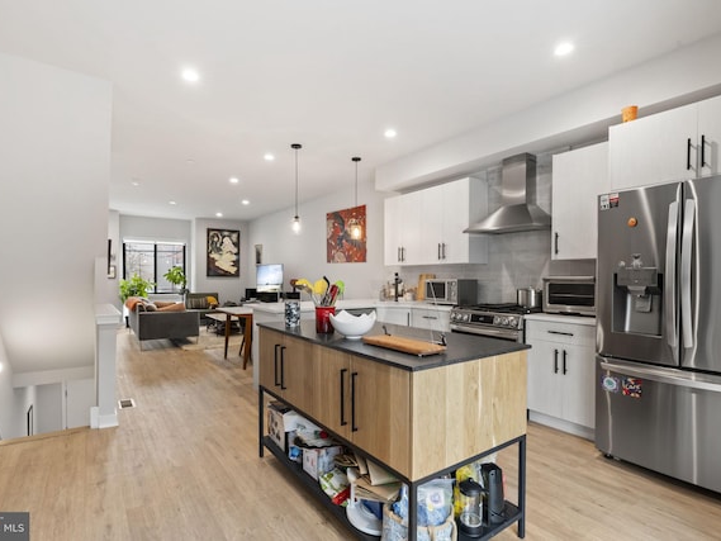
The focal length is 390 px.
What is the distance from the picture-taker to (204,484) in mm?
2380

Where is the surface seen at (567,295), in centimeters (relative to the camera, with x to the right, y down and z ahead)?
(174, 21, 338)

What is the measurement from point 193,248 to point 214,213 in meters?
1.52

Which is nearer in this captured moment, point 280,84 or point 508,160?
point 280,84

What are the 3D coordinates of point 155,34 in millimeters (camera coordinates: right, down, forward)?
(-1280, -1467, 2403)

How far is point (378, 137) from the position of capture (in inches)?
168

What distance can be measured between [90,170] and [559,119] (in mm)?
3937

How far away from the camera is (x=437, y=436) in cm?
162

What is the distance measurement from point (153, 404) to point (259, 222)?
7.06 meters

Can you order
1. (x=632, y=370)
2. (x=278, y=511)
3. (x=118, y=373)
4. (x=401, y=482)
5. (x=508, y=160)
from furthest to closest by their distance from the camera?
(x=118, y=373) > (x=508, y=160) > (x=632, y=370) > (x=278, y=511) > (x=401, y=482)

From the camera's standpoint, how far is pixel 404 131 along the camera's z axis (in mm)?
4089

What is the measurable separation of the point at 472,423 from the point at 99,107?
341cm

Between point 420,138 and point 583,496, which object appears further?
point 420,138

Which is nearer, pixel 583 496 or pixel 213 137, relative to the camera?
pixel 583 496

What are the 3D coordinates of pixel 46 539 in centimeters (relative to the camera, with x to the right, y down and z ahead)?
(-152, 130, 184)

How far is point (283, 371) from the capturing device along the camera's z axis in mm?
2498

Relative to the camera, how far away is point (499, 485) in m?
1.92

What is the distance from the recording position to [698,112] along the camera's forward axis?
8.28 ft

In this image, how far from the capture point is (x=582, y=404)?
10.2 feet

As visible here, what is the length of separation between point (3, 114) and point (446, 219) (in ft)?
13.1

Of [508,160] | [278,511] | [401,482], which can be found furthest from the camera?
[508,160]

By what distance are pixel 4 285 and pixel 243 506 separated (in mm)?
3292

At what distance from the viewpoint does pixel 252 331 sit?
509cm
